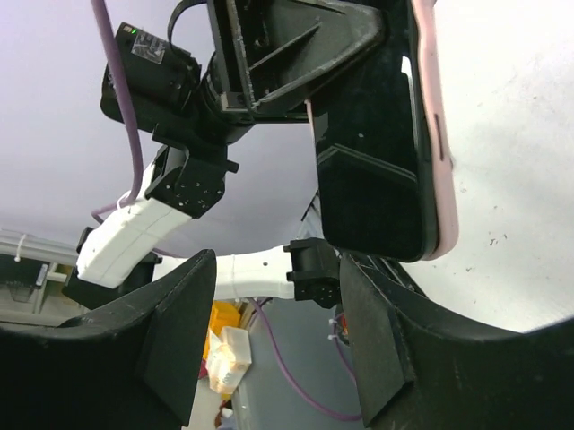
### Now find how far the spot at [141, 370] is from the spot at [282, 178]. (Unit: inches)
About 27.8 inches, straight-line.

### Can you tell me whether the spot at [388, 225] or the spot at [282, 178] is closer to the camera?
The spot at [388, 225], I think.

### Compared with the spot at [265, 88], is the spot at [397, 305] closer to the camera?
yes

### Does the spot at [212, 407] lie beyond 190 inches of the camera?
no

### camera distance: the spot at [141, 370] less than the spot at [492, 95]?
yes

